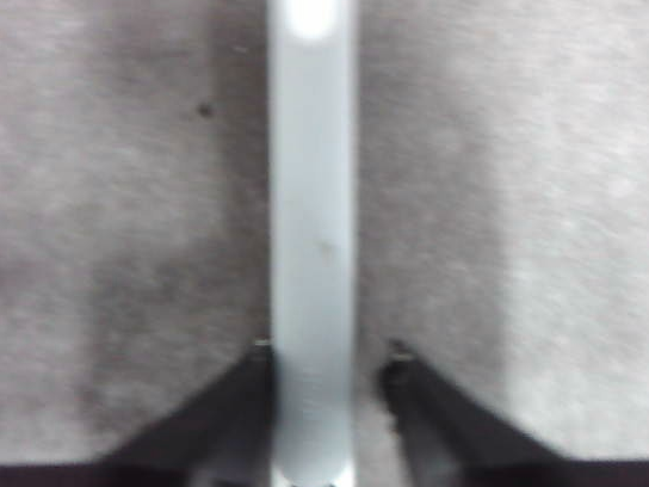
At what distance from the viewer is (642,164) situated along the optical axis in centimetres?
15.6

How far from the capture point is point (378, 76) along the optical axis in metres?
0.15

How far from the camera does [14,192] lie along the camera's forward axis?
0.13 meters

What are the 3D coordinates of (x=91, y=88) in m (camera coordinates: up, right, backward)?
(0.038, -0.058, -0.136)

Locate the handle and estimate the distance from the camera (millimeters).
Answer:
(311, 202), 122 millimeters

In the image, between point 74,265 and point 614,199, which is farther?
point 614,199

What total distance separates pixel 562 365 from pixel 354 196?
7.2cm

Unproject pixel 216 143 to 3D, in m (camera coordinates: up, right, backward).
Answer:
(0.025, -0.027, -0.139)

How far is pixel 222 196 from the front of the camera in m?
0.14

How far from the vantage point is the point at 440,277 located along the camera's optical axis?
0.471 feet

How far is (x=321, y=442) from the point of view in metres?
0.12

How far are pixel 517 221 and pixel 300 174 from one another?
65 mm

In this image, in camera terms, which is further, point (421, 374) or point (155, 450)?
point (421, 374)

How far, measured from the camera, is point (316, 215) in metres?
0.12

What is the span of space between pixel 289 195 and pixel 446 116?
55mm

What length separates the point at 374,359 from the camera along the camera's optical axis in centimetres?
13.9

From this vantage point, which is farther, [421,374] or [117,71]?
[117,71]

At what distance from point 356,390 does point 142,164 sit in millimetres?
78
